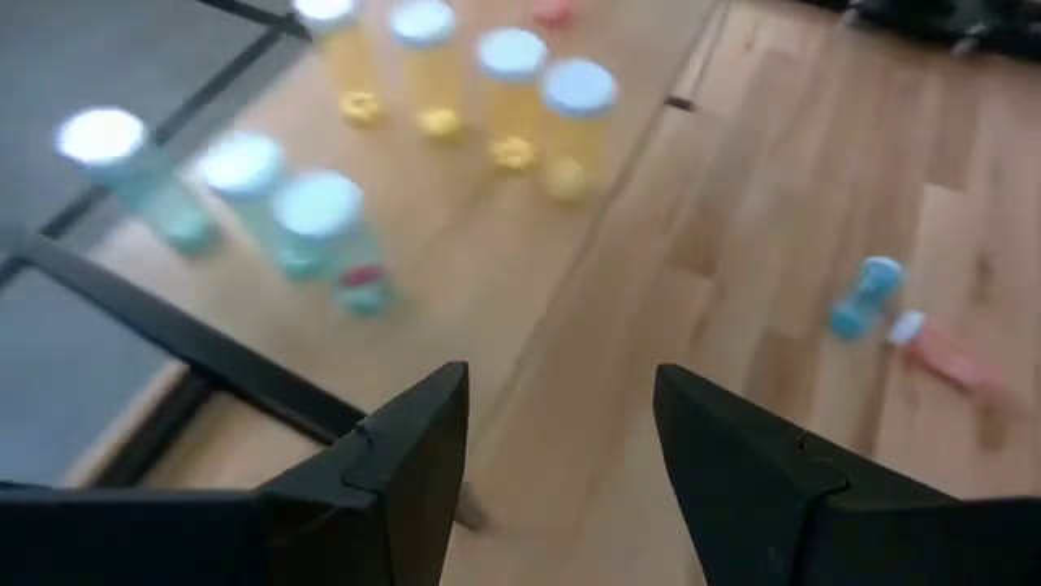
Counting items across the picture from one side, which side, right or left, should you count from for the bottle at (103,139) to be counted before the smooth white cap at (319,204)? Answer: Left.
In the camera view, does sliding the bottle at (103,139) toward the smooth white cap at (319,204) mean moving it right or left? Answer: Right.
